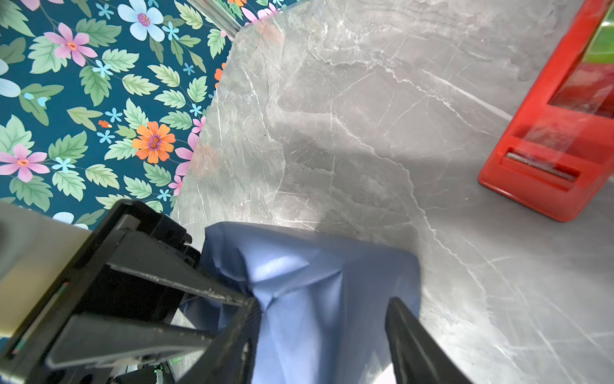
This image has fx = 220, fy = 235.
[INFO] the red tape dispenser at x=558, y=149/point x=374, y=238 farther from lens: Point x=374, y=238
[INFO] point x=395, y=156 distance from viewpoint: 0.243 m
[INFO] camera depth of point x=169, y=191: 0.639 m
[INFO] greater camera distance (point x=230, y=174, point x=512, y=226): Point x=230, y=174
